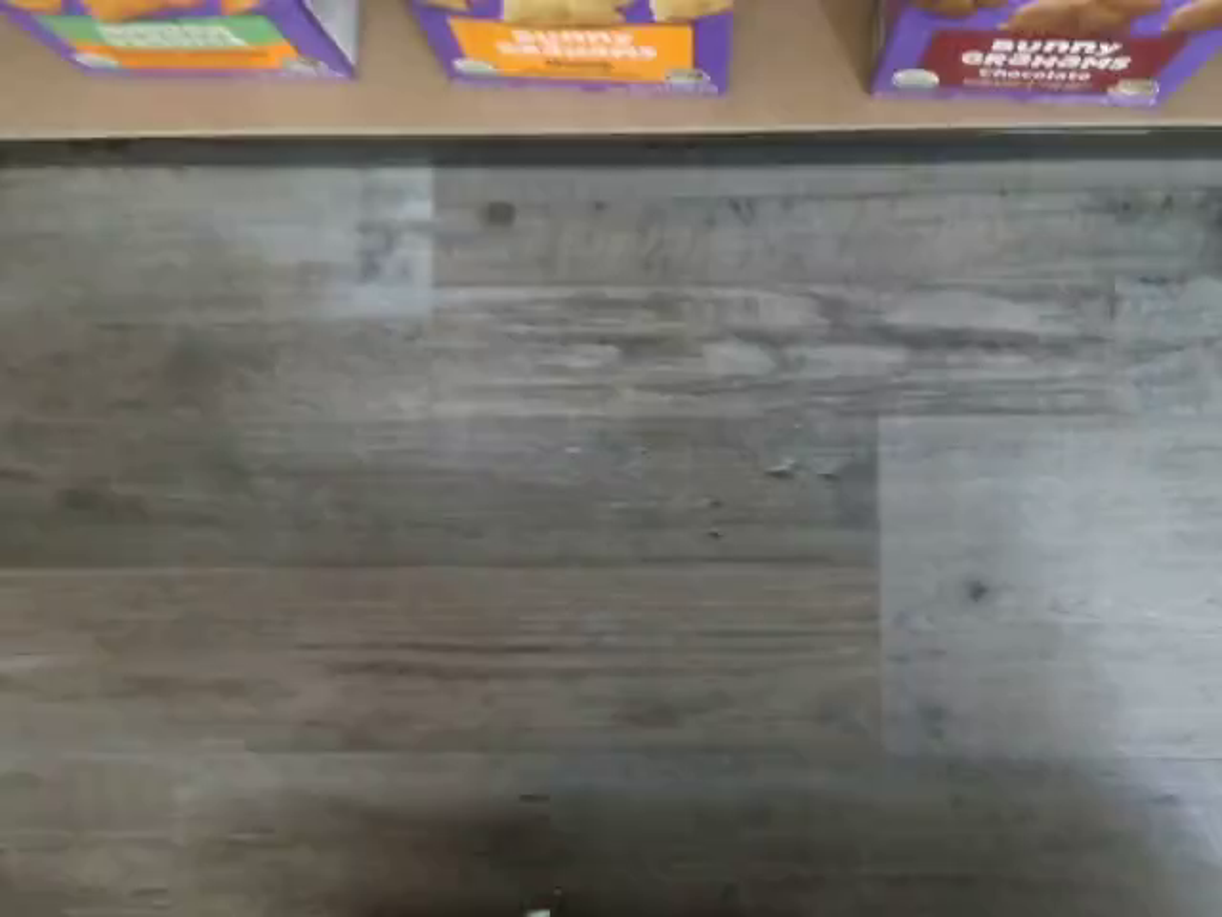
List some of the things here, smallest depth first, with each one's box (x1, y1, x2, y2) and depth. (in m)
purple cracker box: [873, 0, 1222, 107]; 0.497 m
purple cracker box: [411, 0, 733, 96]; 0.513 m

